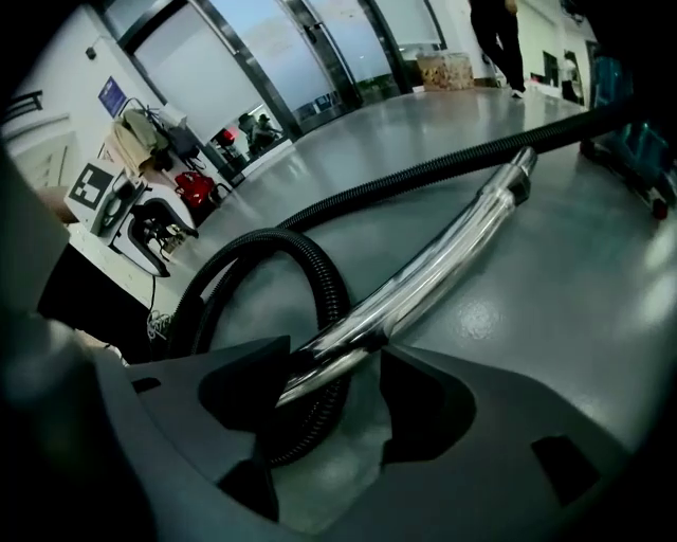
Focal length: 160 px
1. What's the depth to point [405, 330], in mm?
That's 153 mm.
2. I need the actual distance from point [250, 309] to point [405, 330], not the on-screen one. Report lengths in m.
Roughly 0.258 m.
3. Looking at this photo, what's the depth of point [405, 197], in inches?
It's 10.5 in away.
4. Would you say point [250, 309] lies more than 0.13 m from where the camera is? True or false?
True
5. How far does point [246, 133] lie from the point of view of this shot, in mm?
1447 mm.
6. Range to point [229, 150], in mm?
Somewhere near 1491 mm.
